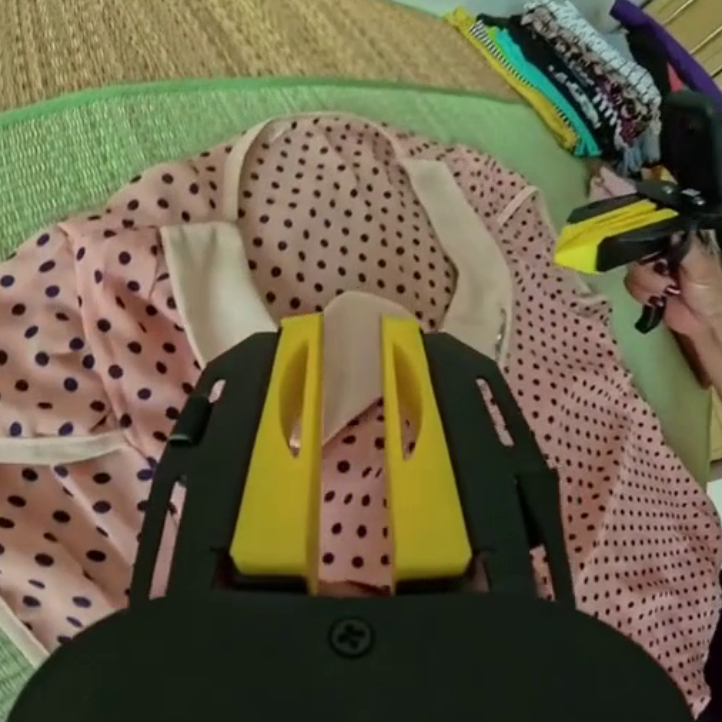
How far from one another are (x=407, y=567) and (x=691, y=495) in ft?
1.79

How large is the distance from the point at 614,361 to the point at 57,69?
0.59m

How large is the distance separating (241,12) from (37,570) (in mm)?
501

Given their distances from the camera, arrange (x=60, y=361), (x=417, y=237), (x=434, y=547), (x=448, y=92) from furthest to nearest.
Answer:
(x=448, y=92) → (x=417, y=237) → (x=60, y=361) → (x=434, y=547)

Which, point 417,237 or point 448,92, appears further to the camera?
point 448,92

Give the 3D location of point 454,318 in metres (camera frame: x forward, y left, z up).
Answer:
(0.296, -0.070, 0.031)

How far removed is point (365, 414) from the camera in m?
0.23

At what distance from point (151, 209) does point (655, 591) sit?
52.8 cm

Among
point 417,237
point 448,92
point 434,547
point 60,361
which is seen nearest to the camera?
point 434,547

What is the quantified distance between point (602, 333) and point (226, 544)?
0.46 m

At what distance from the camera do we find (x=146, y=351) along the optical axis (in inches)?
6.74

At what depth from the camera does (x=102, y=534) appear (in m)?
0.15

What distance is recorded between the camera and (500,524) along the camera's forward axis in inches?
2.73

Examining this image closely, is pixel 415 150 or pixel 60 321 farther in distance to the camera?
pixel 415 150

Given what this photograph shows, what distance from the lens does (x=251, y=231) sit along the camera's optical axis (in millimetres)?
236

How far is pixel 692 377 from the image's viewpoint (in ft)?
2.02

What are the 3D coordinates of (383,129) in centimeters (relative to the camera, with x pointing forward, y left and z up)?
(34.1, -2.1, 21.8)

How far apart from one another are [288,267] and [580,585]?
0.33 m

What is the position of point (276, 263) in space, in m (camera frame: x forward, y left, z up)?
(0.237, 0.052, 0.059)

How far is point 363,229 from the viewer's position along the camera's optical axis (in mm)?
285

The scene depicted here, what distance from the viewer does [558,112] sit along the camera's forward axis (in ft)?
2.15

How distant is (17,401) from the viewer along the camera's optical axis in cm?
13.0

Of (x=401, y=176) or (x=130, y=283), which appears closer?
(x=130, y=283)
